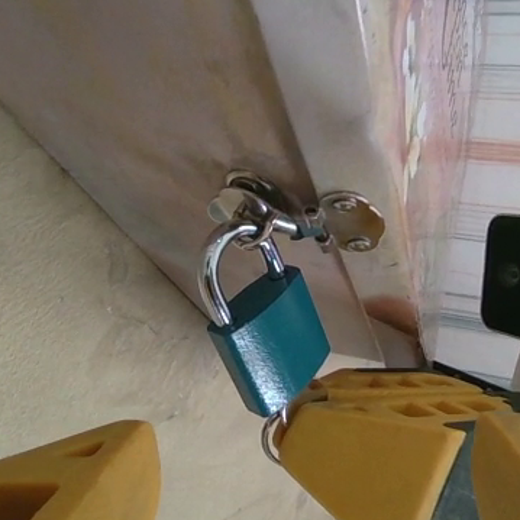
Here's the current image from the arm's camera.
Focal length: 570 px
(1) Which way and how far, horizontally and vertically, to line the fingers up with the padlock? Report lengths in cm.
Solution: 0.9 cm left; 0.1 cm up.
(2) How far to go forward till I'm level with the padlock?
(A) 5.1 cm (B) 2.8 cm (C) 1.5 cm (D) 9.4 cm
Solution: B
